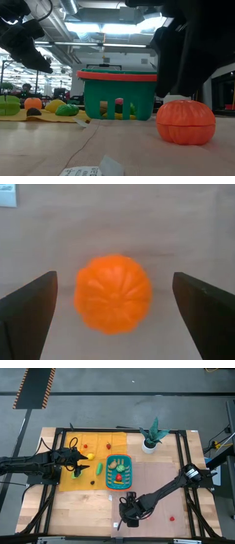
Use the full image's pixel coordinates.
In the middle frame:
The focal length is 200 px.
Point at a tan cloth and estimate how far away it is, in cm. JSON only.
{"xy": [88, 213], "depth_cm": 15.1}
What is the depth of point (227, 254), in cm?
15.2
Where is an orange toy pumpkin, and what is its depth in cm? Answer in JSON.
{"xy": [113, 292], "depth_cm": 11.4}
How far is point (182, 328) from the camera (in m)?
0.153
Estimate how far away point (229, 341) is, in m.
0.069
